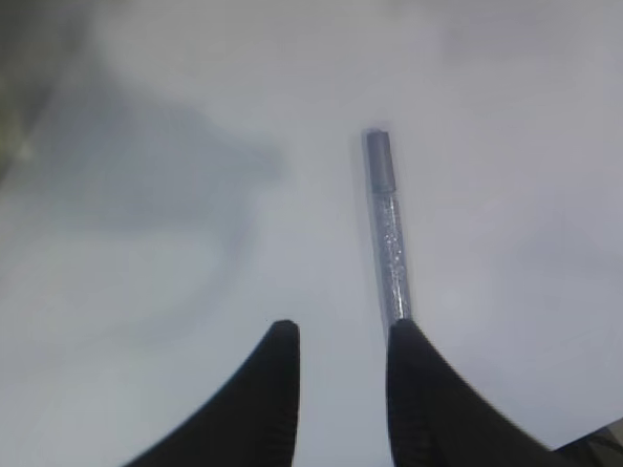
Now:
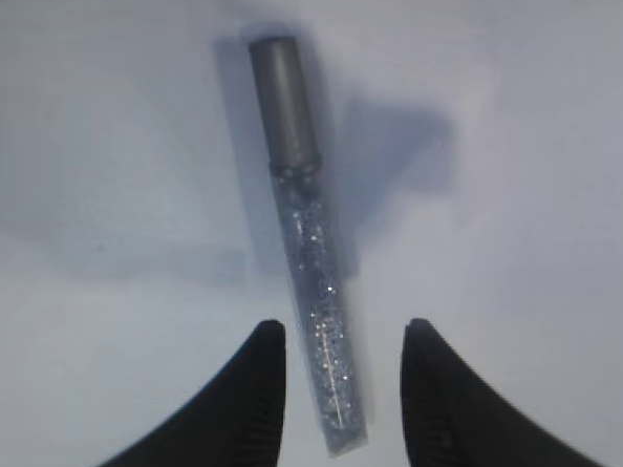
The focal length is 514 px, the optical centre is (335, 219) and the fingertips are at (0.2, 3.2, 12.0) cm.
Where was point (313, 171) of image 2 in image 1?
[392, 191]
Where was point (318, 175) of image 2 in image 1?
[395, 193]
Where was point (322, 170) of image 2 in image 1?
[396, 191]
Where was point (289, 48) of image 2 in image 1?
[386, 135]
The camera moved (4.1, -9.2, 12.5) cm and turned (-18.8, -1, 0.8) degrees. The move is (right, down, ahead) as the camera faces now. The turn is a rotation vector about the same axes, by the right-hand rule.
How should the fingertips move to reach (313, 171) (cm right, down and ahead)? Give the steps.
Match in image 1: (392, 191)
Lens distortion: small
Without the rotation = (392, 191) rotated by (18.8, 1, -0.8) degrees = (404, 11)
Shift in y = 11 - 171 = -160 px
Pixels from centre = 11 - 219 = -208 px
Depth = (focal length * move down - pixels from centre * move ahead) / shift = (514 * (-9.2) - (-208) * 12.5) / (-160) = (-4728.8 - (-2600)) / (-160) = -2128.8 / (-160) = 13.3 cm
Right of the camera = (x - centre x) * depth / focal length = (313 - 335) * 13.3 / 514 = -0.6 cm
Down from the camera = (y - centre y) * depth / focal length = (171 - 219) * 13.3 / 514 = -1.2 cm
From the fingertips = (right, down, depth) - fingertips = (-0.6, -1.2, 13.3) - (0.2, 3.2, 12.0) = (-0.8, -4.4, 1.3) cm
Between the fingers? no
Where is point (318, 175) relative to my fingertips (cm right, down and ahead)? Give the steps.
Match in image 1: (395, 193)
Lens distortion: small
Without the rotation = (395, 193) rotated by (18.8, 1, -0.8) degrees = (407, 13)
Shift in y = 13 - 175 = -162 px
Pixels from centre = 13 - 219 = -206 px
Depth = (focal length * move down - pixels from centre * move ahead) / shift = (514 * (-9.2) - (-206) * 12.5) / (-162) = (-4728.8 - (-2575)) / (-162) = -2153.8 / (-162) = 13.3 cm
Right of the camera = (x - centre x) * depth / focal length = (318 - 335) * 13.3 / 514 = -0.4 cm
Down from the camera = (y - centre y) * depth / focal length = (175 - 219) * 13.3 / 514 = -1.1 cm
From the fingertips = (right, down, depth) - fingertips = (-0.4, -1.1, 13.3) - (0.2, 3.2, 12.0) = (-0.6, -4.3, 1.3) cm
Between the fingers? no
